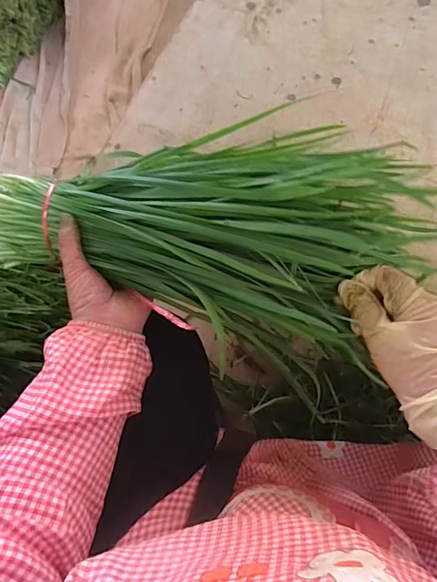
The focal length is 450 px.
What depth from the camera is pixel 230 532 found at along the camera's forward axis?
11.06 inches

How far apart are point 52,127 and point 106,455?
89.0cm

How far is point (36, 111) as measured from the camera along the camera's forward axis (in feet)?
3.44

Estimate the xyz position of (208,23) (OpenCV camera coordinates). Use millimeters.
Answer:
(-13, -376, 629)

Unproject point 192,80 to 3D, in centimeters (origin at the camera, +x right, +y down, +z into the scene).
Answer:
(-3.3, -27.7, 58.9)

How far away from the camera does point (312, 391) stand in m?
0.78

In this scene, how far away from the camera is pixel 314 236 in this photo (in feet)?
1.17

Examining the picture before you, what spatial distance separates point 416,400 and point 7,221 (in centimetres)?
39.0

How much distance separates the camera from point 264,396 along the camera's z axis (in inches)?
30.92

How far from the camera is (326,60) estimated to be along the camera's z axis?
60.7cm

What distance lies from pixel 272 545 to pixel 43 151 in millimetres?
973

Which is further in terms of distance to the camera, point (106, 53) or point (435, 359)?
point (106, 53)

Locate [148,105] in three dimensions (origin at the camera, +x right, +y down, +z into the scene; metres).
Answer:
(-0.089, -0.236, 0.572)

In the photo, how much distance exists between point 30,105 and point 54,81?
84 mm

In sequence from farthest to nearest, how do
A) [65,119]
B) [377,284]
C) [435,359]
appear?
[65,119], [377,284], [435,359]

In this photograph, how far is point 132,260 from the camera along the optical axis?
15.75 inches

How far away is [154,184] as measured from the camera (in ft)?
1.30

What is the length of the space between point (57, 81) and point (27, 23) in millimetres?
153

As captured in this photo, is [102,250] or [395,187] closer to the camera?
[395,187]

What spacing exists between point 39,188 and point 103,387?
213 mm

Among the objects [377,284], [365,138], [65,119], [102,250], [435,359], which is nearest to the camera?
[435,359]

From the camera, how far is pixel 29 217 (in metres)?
0.43
